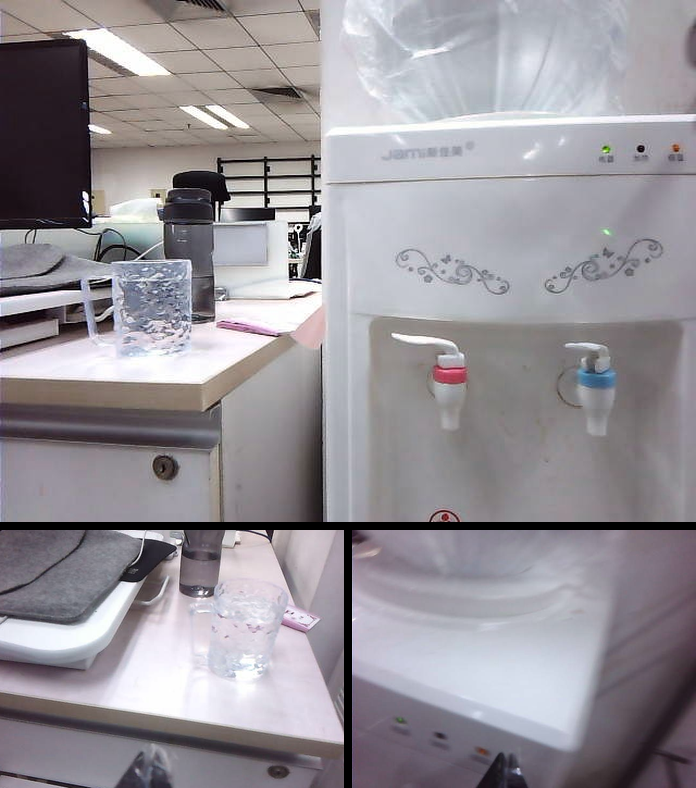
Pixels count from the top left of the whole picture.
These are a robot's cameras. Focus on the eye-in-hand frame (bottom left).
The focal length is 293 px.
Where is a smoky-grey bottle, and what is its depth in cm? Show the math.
Location: (203, 541)
Endpoints: (184, 539), (222, 542)
Size in pixels = √((222 − 184)² + (542 − 539)²) = 38 px
Real size ≈ 6.4 cm
Distance = focal length × real size ÷ size in pixels = 293 × 6.4 ÷ 38 = 49.3 cm
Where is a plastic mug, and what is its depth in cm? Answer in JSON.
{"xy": [244, 628], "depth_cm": 30.4}
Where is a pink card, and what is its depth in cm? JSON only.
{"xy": [301, 619], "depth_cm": 45.5}
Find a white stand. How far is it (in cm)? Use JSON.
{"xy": [59, 641], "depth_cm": 29.7}
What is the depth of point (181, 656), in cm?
38.2
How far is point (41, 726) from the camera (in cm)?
33.5
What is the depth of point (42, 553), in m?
0.447
